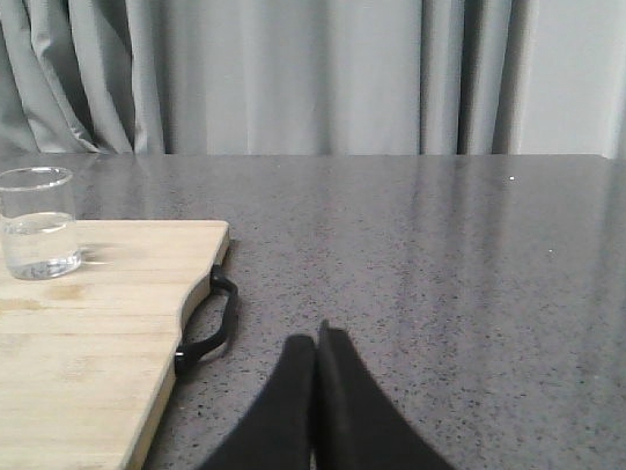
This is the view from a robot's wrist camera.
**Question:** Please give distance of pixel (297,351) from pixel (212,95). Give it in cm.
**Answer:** 71.5 cm

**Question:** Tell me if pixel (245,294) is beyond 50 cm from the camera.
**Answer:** No

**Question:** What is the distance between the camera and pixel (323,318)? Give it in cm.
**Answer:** 35.3 cm

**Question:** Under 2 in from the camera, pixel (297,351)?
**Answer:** No

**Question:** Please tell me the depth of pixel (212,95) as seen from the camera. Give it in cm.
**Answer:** 77.2 cm

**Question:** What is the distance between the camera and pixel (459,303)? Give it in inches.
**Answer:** 14.5 in

